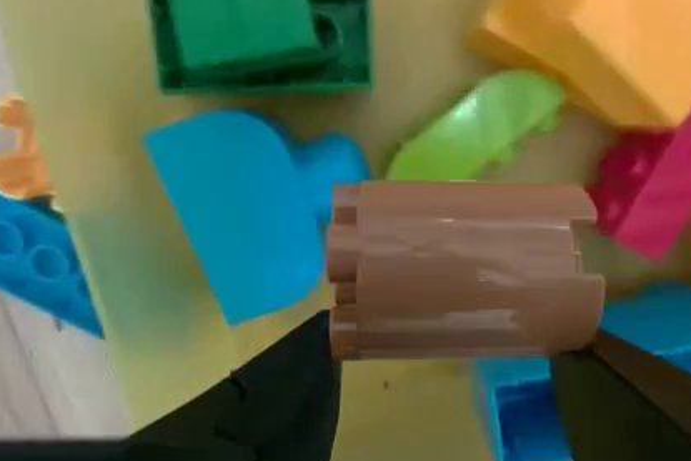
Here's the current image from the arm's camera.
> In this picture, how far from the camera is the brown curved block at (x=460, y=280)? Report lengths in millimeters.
roughly 84 mm
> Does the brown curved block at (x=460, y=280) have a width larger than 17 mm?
yes
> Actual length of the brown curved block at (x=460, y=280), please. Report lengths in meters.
roughly 0.040 m
